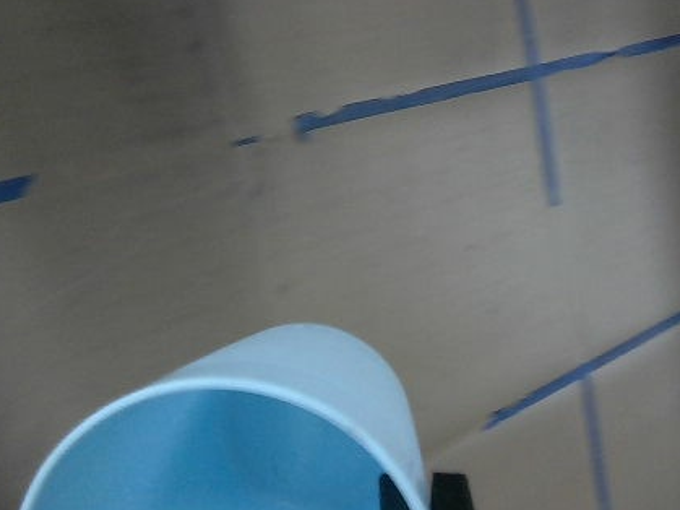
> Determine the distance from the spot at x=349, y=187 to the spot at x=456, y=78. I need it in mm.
Around 115 millimeters.
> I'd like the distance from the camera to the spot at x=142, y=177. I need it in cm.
Approximately 40.0 centimeters.
